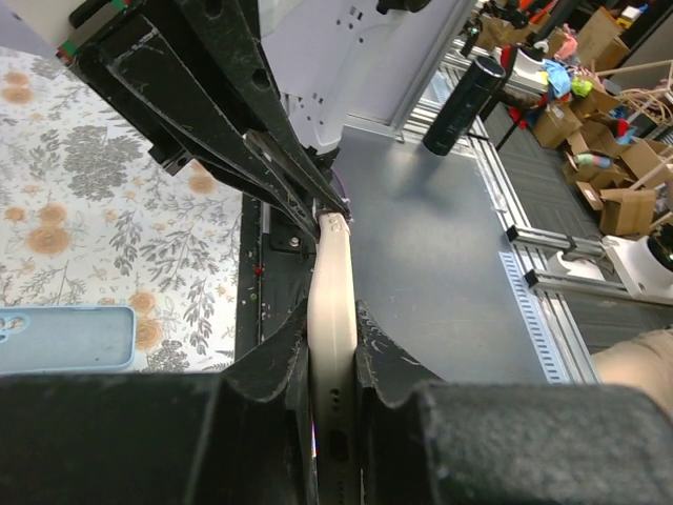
Say whether the spot at [330, 301] is located less than 14 cm from the camera that shot this. Write 1 for yes and 0 for no.
Answer: 1
Say whether the spot at [512, 159] is located less than 400 cm from the camera that shot this. Write 1 for yes and 0 for no.
Answer: 1
Say whether the spot at [514, 231] is located less than 200 cm from the camera that shot this. Write 1 for yes and 0 for no.
Answer: 1
Say whether the spot at [57, 198] is located less than 80 cm from the camera that shot this. Write 1 for yes and 0 for no.
Answer: 1
Say whether the spot at [568, 57] is located less than 700 cm from the camera that shot this. Write 1 for yes and 0 for no.
Answer: 1
Say whether the spot at [603, 317] is located less than 400 cm from the camera that shot this. Write 1 for yes and 0 for no.
Answer: 1
From where this photo was taken, how far away is the spot at [31, 455], in cm? Just the number.
Answer: 3.0
